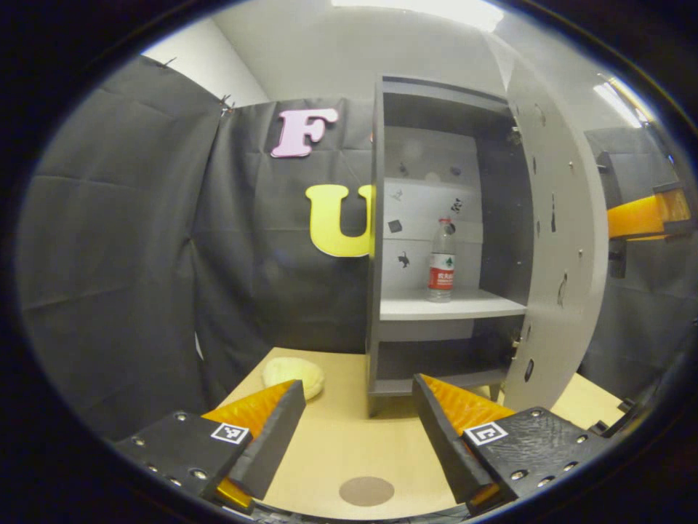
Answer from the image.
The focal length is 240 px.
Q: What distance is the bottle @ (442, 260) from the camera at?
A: 52.6 centimetres.
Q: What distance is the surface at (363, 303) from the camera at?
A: 87.9 centimetres.
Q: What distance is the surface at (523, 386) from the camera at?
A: 34.9 centimetres.
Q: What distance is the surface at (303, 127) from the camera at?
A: 88.5 centimetres.
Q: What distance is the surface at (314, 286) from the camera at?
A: 86.9 centimetres.
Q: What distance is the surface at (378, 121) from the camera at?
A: 39.6 centimetres.
